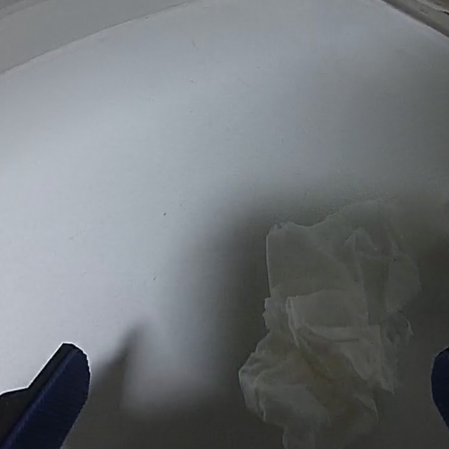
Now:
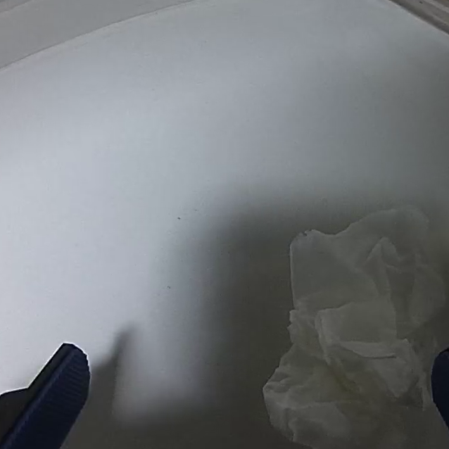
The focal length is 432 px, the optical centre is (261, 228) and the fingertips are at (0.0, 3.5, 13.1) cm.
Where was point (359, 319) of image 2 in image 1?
[331, 306]
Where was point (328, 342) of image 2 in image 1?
[296, 326]
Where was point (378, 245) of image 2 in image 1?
[353, 235]
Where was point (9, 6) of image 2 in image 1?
[4, 15]
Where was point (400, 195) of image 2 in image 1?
[383, 188]
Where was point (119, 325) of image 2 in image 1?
[125, 323]
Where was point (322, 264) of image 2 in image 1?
[297, 254]
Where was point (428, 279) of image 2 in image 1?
[404, 267]
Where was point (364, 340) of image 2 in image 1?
[333, 324]
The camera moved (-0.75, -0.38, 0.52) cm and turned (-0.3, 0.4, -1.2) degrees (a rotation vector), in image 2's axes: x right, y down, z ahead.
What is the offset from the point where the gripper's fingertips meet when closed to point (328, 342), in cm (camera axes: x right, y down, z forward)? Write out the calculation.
Match in image 1: (296, 326)
Lens distortion: too large to triangulate
Depth ≈ 11.0 cm
Right of the camera = (x − centre x) × depth ÷ focal length = (328 − 261) × 11.0 ÷ 432 = 1.7 cm
Down from the camera = (y − centre y) × depth ÷ focal length = (342 − 228) × 11.0 ÷ 432 = 2.9 cm
From the fingertips = (right, down, depth) − fingertips = (1.7, 2.9, 11.0) − (0.0, 3.5, 13.1) = (1.7, -0.6, -2.1) cm
Would the fingertips close on that exact spot? maybe
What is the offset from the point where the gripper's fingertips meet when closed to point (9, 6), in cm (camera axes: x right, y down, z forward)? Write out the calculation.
Match in image 1: (4, 15)
Lens distortion: too large to triangulate
Depth ≈ 21.5 cm
Right of the camera ≈ -16.2 cm
Down from the camera ≈ -14.2 cm
From the fingertips = (right, down, depth) − fingertips = (-16.2, -14.2, 21.5) − (0.0, 3.5, 13.1) = (-16.2, -17.7, 8.4) cm
Would the fingertips close on that exact spot? no
